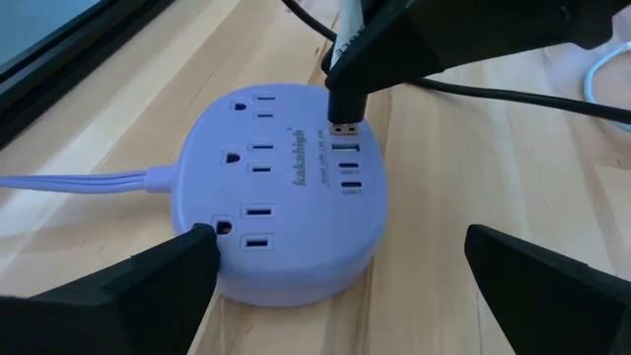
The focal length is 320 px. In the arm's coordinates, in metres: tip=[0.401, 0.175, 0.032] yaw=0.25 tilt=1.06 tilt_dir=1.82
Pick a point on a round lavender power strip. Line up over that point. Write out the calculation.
Round lavender power strip: pixel (286, 197)
Where the gripper would land: (347, 236)
Gap right in the picture ≈ -0.022 m
Gap up in the picture ≈ 0.014 m
Picture right, in the arm's axes = (cos(yaw), sin(yaw)) = (cos(0.25), sin(0.25)) = (0.969, 0.247)
Picture up, in the arm's axes = (-sin(yaw), cos(yaw)) = (-0.247, 0.969)
Move = gap right * picture right + gap up * picture up = -0.022 * (0.969, 0.247) + 0.014 * (-0.247, 0.969) = (-0.025, 0.008) m
Goal = tip + move = (0.401, 0.175) + (-0.025, 0.008) = (0.376, 0.183) m
Distance to move = sqrt((-0.025)^2 + 0.008^2) = 0.026 m
Lined up before the move (within 0.02 m)? 0.026 >= 0.02, so no
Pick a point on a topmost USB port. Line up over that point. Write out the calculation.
Topmost USB port: pixel (344, 148)
Where the gripper would land: (347, 236)
Gap right in the picture ≈ 0.001 m
Gap up in the picture ≈ 0.040 m
Picture right, in the arm's axes = (cos(yaw), sin(yaw)) = (cos(0.25), sin(0.25)) = (0.969, 0.247)
Picture up, in the arm's axes = (-sin(yaw), cos(yaw)) = (-0.247, 0.969)
Move = gap right * picture right + gap up * picture up = 0.001 * (0.969, 0.247) + 0.040 * (-0.247, 0.969) = (-0.009, 0.039) m
Goal = tip + move = (0.401, 0.175) + (-0.009, 0.039) = (0.392, 0.214) m
Distance to move = sqrt((-0.009)^2 + 0.039^2) = 0.040 m
Lined up before the move (within 0.02 m)? 0.040 >= 0.02, so no
